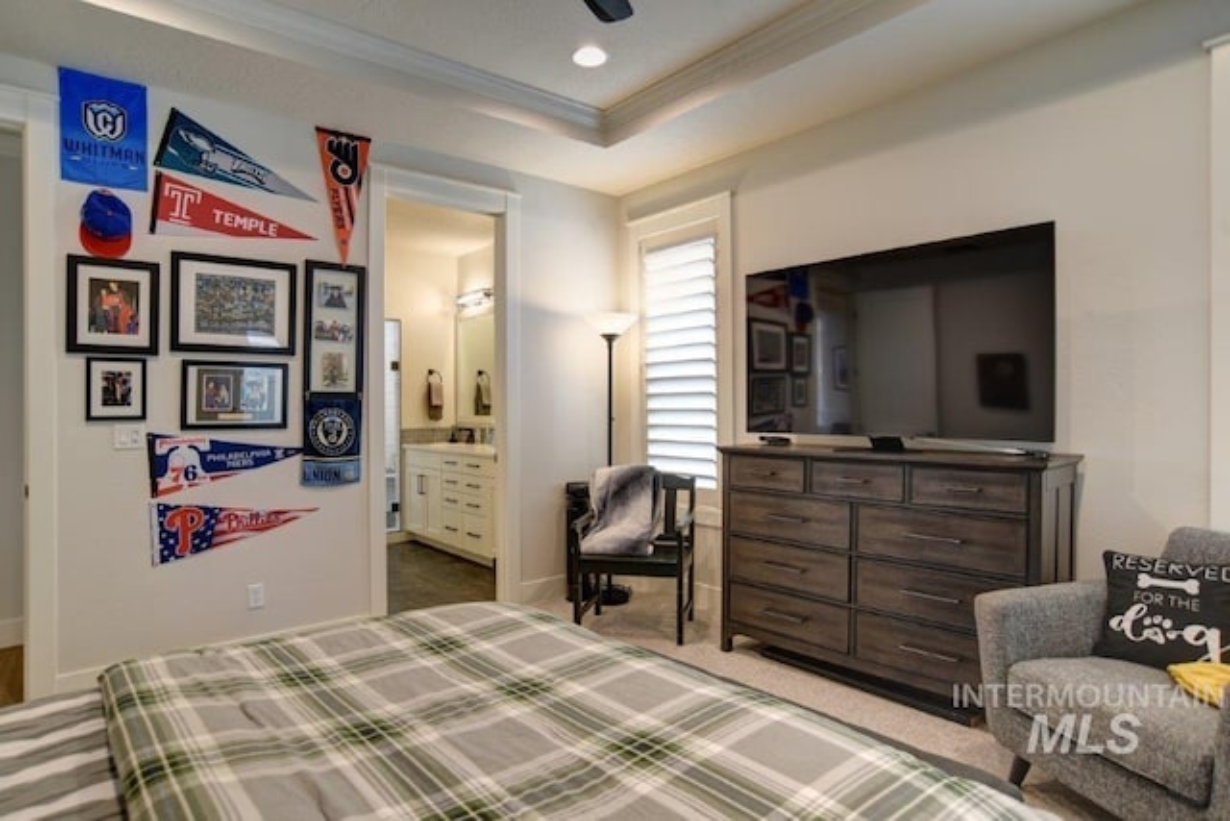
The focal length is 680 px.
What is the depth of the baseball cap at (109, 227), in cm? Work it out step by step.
Edges: (106, 189), (106, 258)
True size: about 30.9 cm
Apparent size = 258 - 189 = 69 px
Depth = focal length * true size / apparent size = 680 * 30.9 / 69 = 304.5 cm
